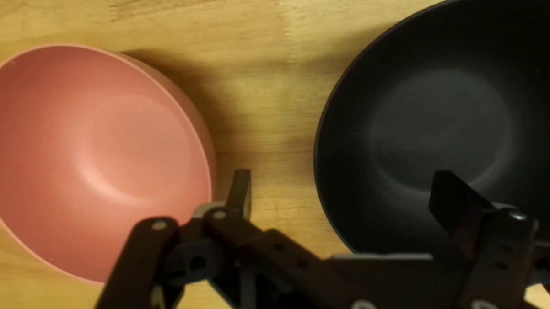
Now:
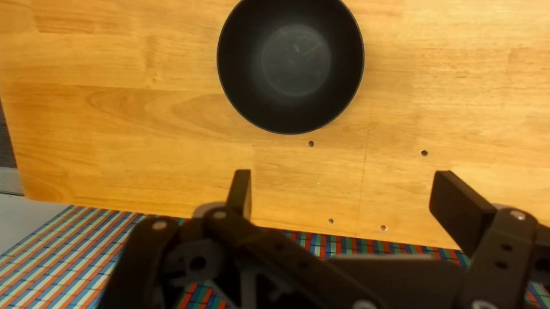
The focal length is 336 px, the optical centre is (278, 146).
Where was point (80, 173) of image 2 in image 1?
out of view
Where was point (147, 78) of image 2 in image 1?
out of view
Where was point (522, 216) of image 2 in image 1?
on the gripper
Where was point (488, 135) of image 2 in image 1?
hidden
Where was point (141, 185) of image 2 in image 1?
out of view
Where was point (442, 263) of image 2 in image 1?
on the gripper
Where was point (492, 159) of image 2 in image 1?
hidden
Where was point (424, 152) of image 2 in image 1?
hidden
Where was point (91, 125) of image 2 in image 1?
out of view
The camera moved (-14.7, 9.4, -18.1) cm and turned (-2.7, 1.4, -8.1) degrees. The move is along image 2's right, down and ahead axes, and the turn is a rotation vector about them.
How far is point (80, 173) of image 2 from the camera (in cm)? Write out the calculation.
Match in image 1: out of view, so can't triangulate
Depth by eye ≈ 58.7 cm
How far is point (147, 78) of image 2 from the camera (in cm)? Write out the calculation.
Match in image 1: out of view, so can't triangulate
Depth by eye ≈ 50.9 cm
